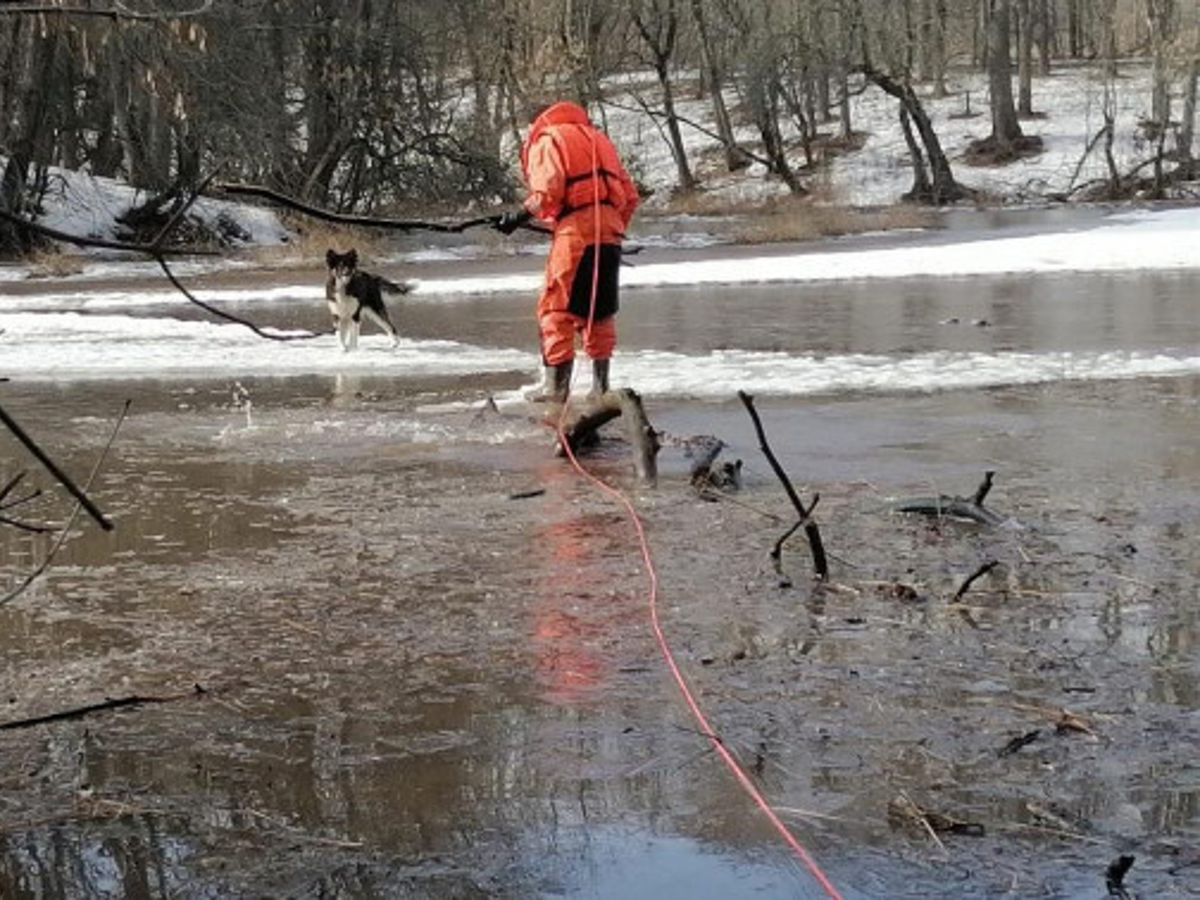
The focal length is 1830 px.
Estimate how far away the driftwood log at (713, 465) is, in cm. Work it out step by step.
Edge pixels: (713, 437), (713, 498)
True span ≈ 26.6 cm
Span in pixels = 498 - 437 = 61 px
Depth = focal length * true span / span in pixels = 1830 * 26.6 / 61 = 798.0 cm
